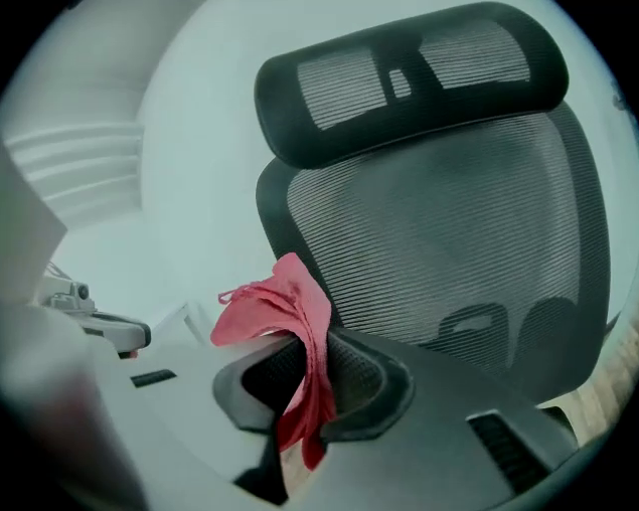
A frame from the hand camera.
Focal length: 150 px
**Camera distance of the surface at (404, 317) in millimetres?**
From the look of it, the surface at (404, 317) is 144 mm from the camera.

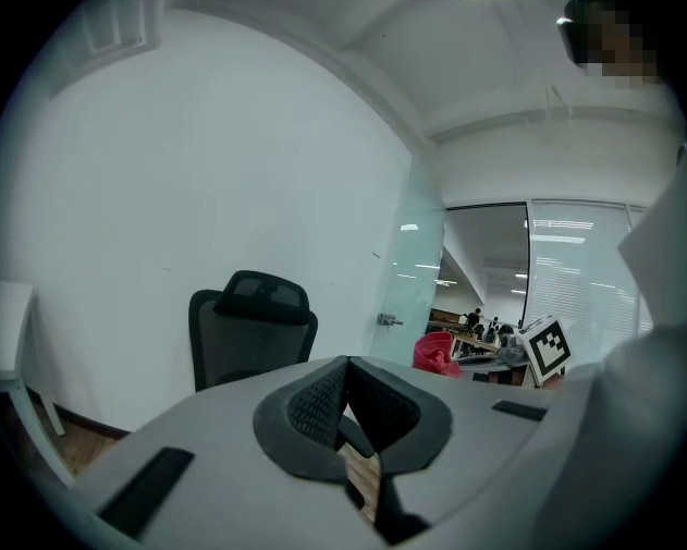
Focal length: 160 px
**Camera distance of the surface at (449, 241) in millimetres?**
From the look of it, the surface at (449, 241) is 2271 mm from the camera.

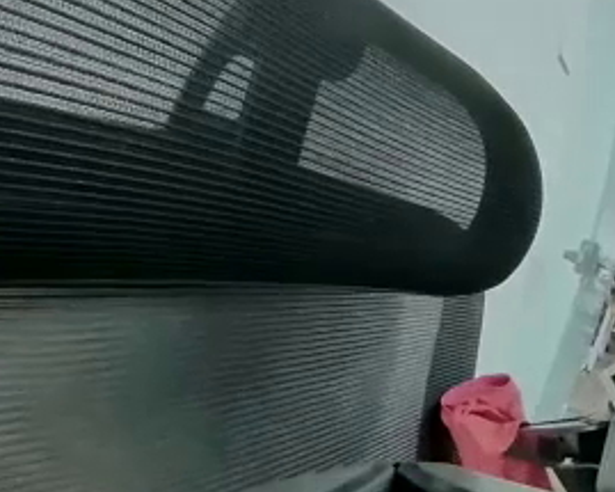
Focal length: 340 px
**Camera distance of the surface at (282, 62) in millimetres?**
From the look of it, the surface at (282, 62) is 149 mm from the camera.

